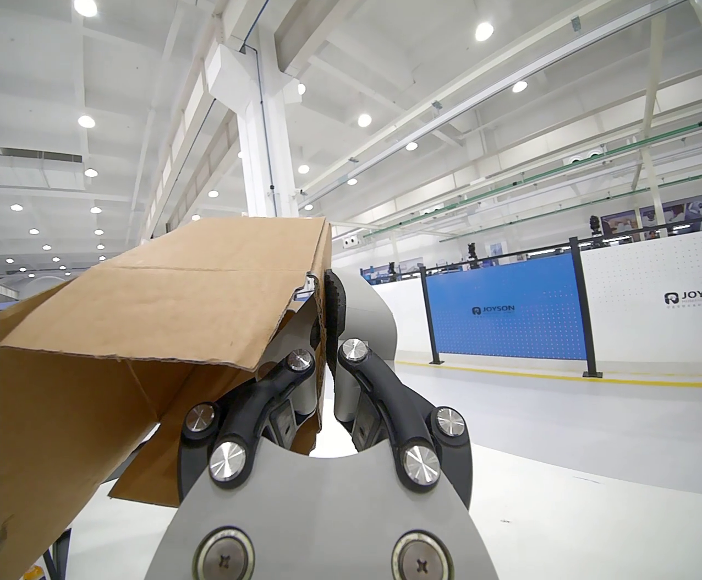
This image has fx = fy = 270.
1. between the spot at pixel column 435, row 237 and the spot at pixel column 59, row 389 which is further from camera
The spot at pixel column 435, row 237
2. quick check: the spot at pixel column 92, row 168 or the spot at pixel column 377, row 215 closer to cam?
The spot at pixel column 92, row 168
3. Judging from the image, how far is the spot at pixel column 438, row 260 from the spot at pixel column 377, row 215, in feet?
5.2 ft
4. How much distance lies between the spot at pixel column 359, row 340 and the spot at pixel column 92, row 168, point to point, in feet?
18.4 ft
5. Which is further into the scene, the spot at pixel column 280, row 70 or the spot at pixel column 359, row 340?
The spot at pixel column 280, row 70
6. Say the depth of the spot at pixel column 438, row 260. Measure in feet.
17.0 ft
